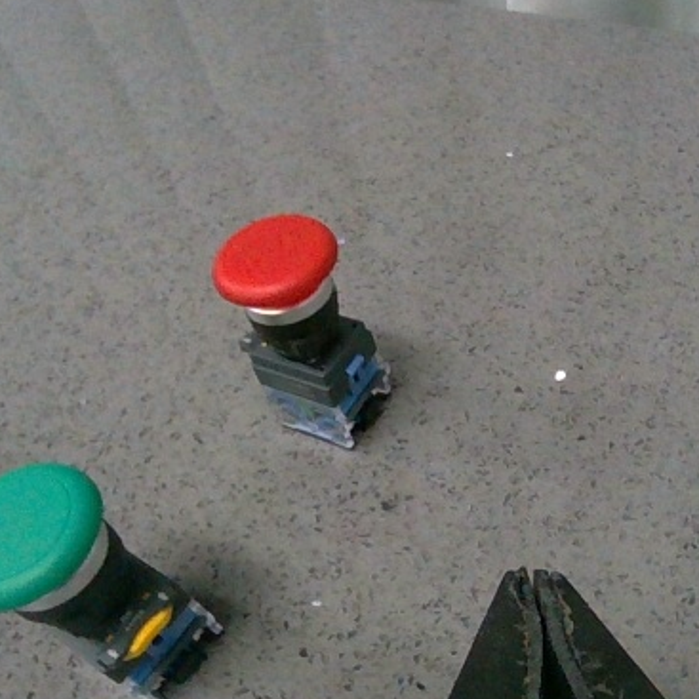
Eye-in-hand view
After trading the spots of the red button located at (277, 261) and the green button located at (21, 534), which way would the green button located at (21, 534) have moved in the picture, left or right?
[1] left [2] right
Answer: 2
To pan the camera from the green button located at (21, 534) toward the red button located at (277, 261), which way should it not turn, left or right?
[1] left [2] right
Answer: 1
